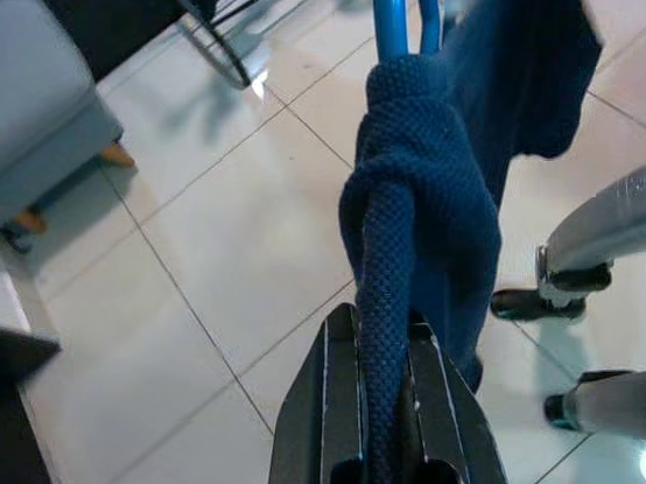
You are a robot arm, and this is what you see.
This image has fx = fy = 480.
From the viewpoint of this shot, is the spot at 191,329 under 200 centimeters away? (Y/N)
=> Y
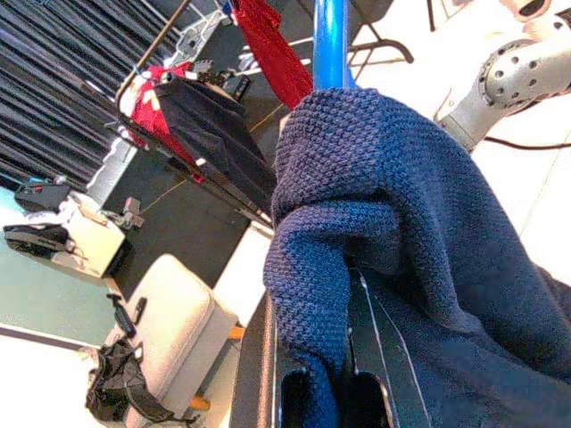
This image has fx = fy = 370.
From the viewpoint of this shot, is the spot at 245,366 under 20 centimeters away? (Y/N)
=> Y
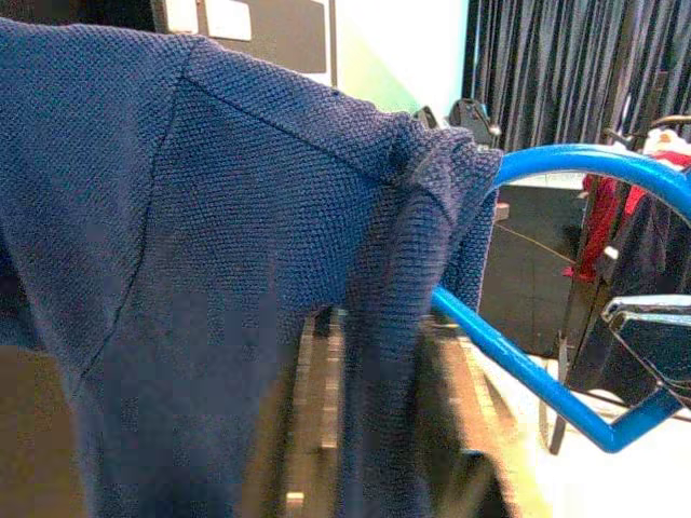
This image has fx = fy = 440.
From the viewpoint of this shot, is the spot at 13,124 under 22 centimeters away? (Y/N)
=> Y
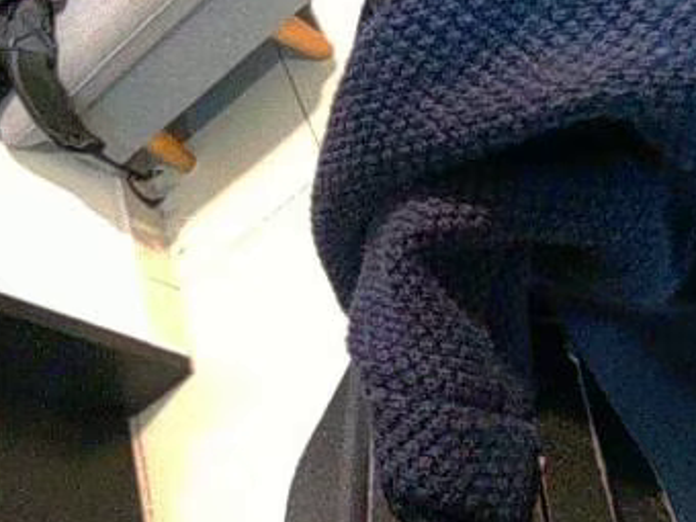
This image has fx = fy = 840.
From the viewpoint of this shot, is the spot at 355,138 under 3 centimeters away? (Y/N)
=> N
